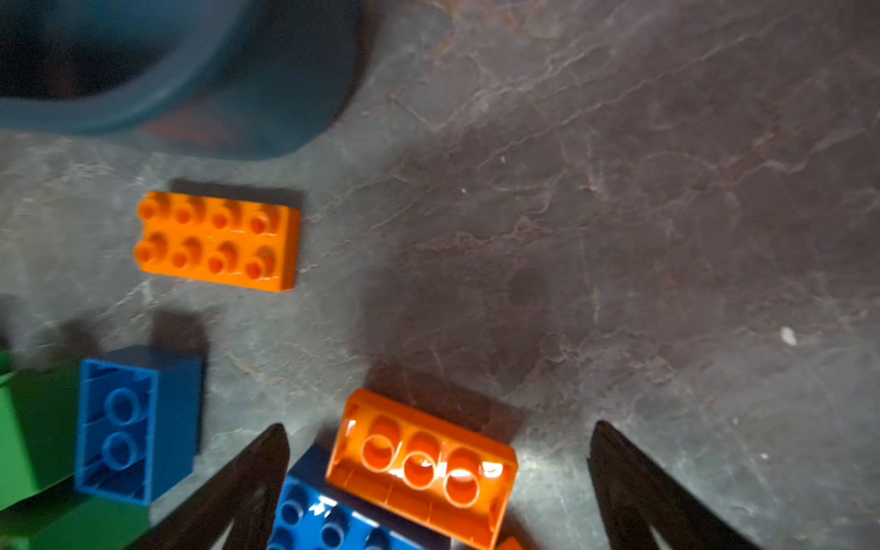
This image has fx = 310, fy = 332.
Straight-line range from the fingertips to the green brick at pixel x=84, y=524: 143 millimeters.
The gripper is lined up with the orange lego at pixel x=429, y=470 once it moves 1 millimeter to the left and 27 millimeters down.
The blue brick at pixel x=142, y=382 lies ahead of the gripper tips, along the gripper axis, by 28 millimeters.
The orange lego at pixel x=429, y=470 lies ahead of the gripper tips, along the gripper axis, by 9 millimeters.
From the hand's current position, the blue brick at pixel x=142, y=382 is to the left.
